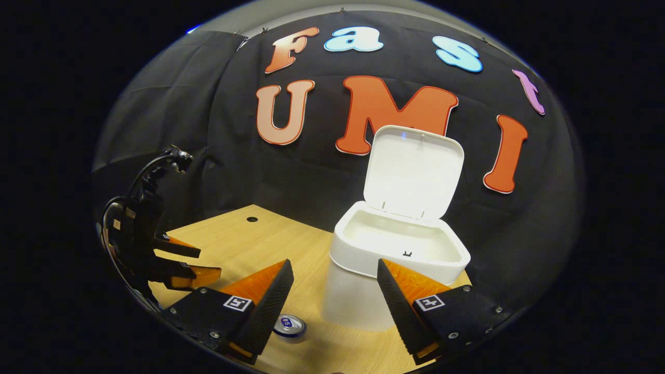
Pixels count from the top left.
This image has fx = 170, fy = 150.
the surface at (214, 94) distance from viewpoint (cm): 50.6
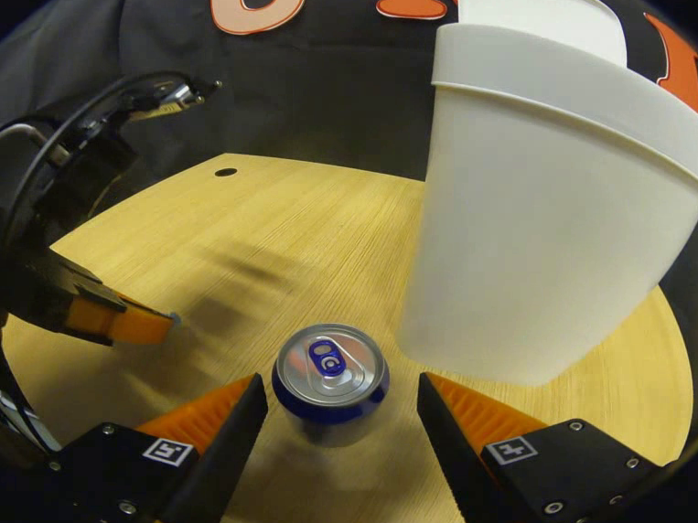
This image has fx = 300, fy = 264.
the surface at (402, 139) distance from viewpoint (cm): 51.6
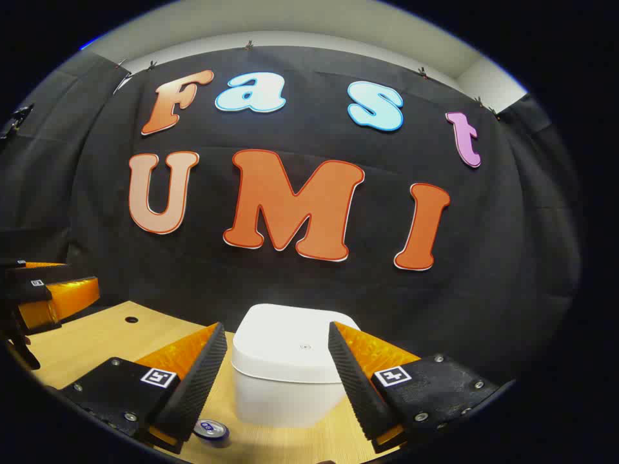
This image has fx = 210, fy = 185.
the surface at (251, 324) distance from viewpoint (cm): 28.4
